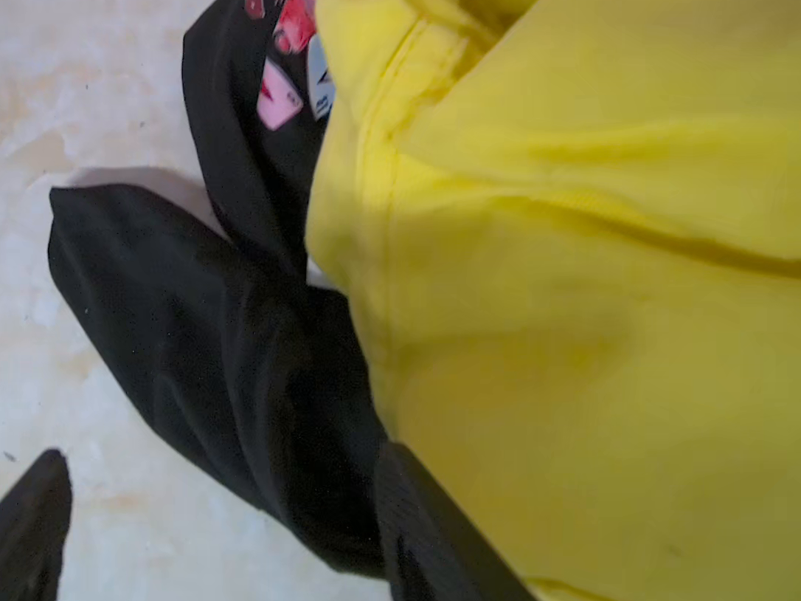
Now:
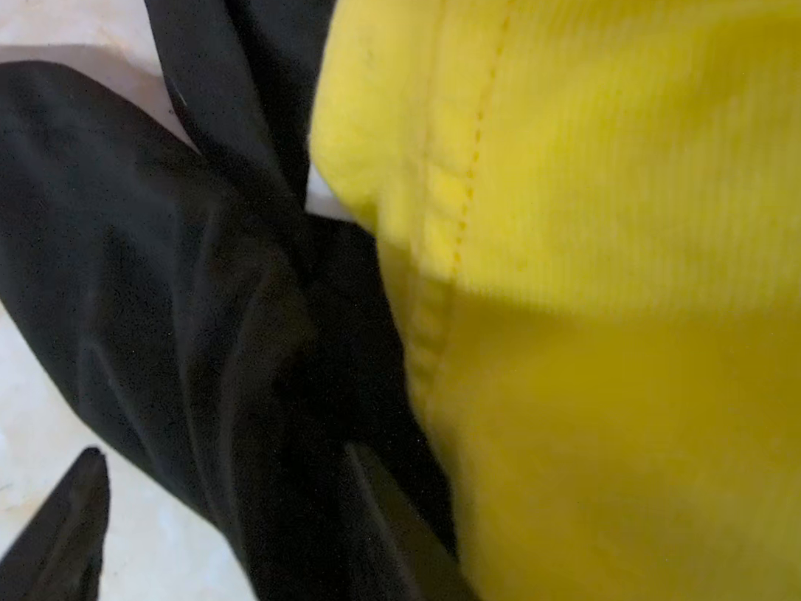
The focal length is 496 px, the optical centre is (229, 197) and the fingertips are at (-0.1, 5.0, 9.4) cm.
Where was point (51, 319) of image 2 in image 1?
[133, 362]
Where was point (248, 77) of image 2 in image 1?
[264, 194]
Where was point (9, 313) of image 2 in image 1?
[103, 359]
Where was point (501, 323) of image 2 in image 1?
[417, 348]
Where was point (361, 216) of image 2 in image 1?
[340, 287]
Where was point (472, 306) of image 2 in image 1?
[401, 339]
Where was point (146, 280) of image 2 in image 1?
[202, 333]
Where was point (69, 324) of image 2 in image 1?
[146, 365]
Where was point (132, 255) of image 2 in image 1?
[191, 316]
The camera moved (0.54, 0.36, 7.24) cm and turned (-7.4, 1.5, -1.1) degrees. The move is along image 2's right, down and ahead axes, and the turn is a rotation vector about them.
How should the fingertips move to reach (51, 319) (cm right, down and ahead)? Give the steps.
In image 1: (133, 362)
Lens distortion: small
Without the rotation = (133, 362) rotated by (7.4, -1.5, 1.1) degrees = (120, 292)
Disparity in x = 120 - 51 = 69 px
Pixels from centre = 120 - 229 = -109 px
Depth = (focal length * move right - pixels from centre * move ahead) / disparity = (496 * 0.54 - (-109) * 7.24) / 69 = (267.84 - (-789.16)) / 69 = 1057 / 69 = 15.3 cm
Right of the camera: about -5.5 cm
Down from the camera: about 3.5 cm
From the fingertips = (right, down, depth) - fingertips = (-5.5, 3.5, 15.3) - (-0.1, 5.0, 9.4) = (-5.4, -1.5, 5.9) cm
Between the fingers? no
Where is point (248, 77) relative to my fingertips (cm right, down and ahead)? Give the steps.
In image 1: (264, 194)
Lens distortion: small, but non-square pixels can throw off triangulation
Depth by eye: about 13.8 cm
Right of the camera: about 0.5 cm
Down from the camera: about -3.1 cm
From the fingertips = (right, down, depth) - fingertips = (0.5, -3.1, 13.8) - (-0.1, 5.0, 9.4) = (0.6, -8.1, 4.4) cm
Between the fingers? no
